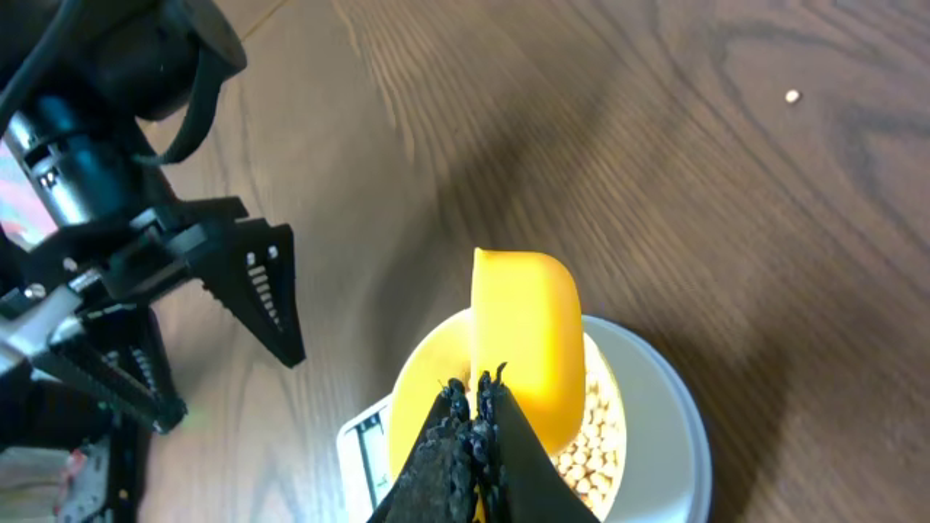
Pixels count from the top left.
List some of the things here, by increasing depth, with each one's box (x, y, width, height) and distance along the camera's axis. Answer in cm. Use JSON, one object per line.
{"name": "white plate", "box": [337, 315, 375, 208], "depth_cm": 21.1}
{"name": "yellow bowl", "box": [388, 309, 238, 213], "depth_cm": 25.8}
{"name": "white smartphone", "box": [336, 397, 56, 126], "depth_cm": 32.4}

